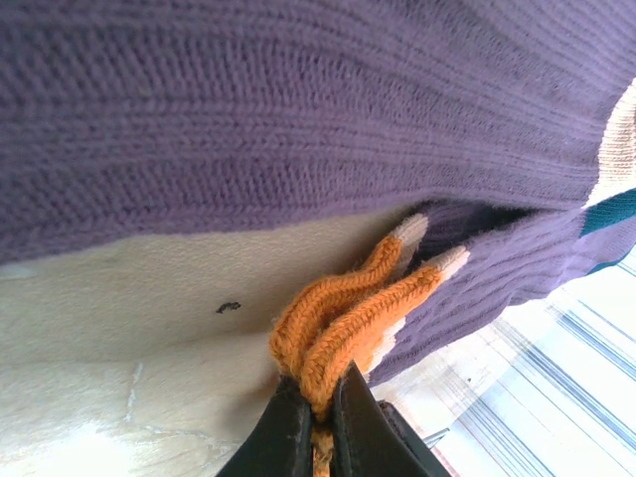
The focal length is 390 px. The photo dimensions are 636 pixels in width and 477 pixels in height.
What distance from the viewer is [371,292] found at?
0.289 feet

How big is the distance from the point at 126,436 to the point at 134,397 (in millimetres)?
16

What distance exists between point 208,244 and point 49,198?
0.099ft

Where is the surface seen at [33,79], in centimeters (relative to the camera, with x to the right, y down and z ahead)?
(-2.7, -1.5, 3.6)

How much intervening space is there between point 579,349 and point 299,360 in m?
0.615

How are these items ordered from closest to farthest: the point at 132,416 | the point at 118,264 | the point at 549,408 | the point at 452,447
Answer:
the point at 118,264
the point at 132,416
the point at 549,408
the point at 452,447

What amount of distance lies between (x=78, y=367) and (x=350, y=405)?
5.0 centimetres

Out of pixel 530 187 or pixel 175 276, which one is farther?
pixel 530 187

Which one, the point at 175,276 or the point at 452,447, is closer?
the point at 175,276

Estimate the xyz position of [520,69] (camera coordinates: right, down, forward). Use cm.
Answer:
(4.1, -3.3, 7.6)

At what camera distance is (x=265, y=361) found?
0.364 feet

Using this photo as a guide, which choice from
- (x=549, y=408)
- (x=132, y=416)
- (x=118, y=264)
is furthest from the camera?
(x=549, y=408)

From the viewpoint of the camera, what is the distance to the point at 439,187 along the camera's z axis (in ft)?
0.283

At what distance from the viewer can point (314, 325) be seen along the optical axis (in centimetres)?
7.9

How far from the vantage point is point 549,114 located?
9.2 centimetres

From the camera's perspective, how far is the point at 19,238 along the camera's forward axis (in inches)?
1.73

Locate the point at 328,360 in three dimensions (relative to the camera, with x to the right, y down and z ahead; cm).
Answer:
(0.3, 2.3, 7.2)

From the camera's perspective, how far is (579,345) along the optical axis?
540 millimetres

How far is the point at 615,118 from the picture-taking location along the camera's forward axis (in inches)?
4.57

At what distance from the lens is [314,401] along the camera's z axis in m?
0.068

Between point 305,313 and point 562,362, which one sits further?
point 562,362

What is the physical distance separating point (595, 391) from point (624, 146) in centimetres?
54.6
